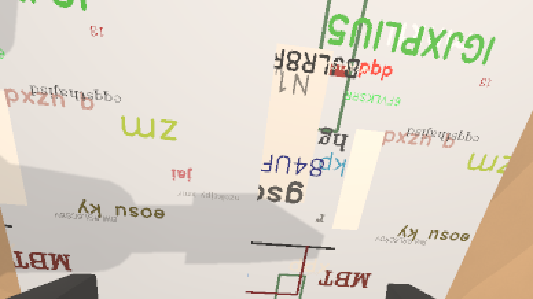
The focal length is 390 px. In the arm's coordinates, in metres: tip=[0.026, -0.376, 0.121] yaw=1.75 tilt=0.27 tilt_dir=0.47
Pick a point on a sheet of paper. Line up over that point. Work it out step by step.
Sheet of paper: pixel (256, 113)
Where the gripper would land: (241, 238)
Gap right in the image: about 0.006 m
Gap up in the image: about 0.058 m
Image right, in the arm's axes = (cos(yaw), sin(yaw)) = (cos(1.75), sin(1.75)) = (-0.178, 0.984)
Image up, in the arm's axes = (-sin(yaw), cos(yaw)) = (-0.984, -0.178)
Move = gap right * image right + gap up * image up = 0.006 * (-0.178, 0.984) + 0.058 * (-0.984, -0.178) = (-0.058, -0.004) m
Goal = tip + move = (0.026, -0.376) + (-0.058, -0.004) = (-0.032, -0.380) m
Length of the move = sqrt((-0.058)^2 + (-0.004)^2) = 0.058 m
Lined up already (within 0.02 m)? 0.058 >= 0.02, so no
